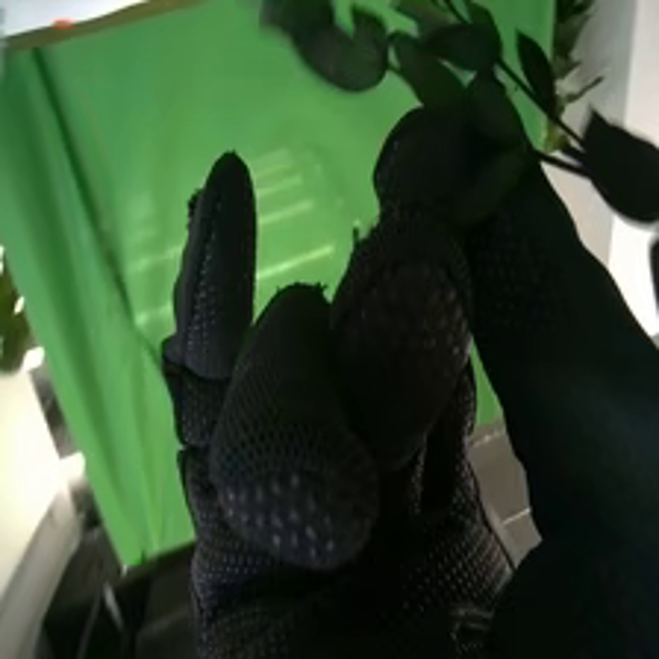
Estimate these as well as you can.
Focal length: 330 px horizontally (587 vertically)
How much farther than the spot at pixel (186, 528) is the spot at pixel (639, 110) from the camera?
Around 0.69m.
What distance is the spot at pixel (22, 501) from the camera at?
Around 2.61m.
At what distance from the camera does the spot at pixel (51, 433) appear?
Around 2.97m.
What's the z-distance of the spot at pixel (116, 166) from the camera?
Around 1.07m.
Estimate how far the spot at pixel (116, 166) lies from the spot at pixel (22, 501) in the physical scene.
Around 2.56m.
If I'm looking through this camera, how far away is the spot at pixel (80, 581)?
Around 2.74m.
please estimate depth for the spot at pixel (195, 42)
Around 1.03m.
